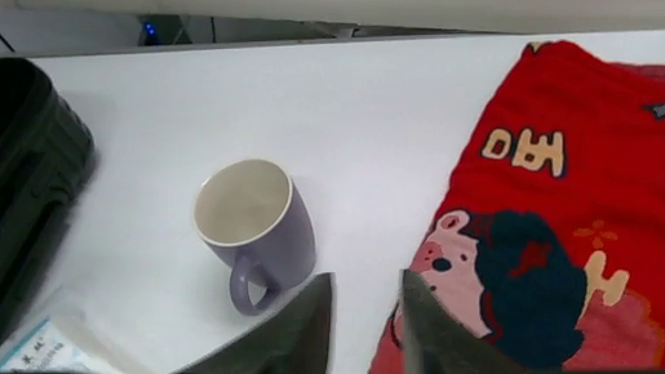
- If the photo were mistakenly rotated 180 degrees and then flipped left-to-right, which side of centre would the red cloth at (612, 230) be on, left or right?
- right
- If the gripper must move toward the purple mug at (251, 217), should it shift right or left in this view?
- left
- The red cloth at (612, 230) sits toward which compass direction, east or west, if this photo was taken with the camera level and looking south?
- west
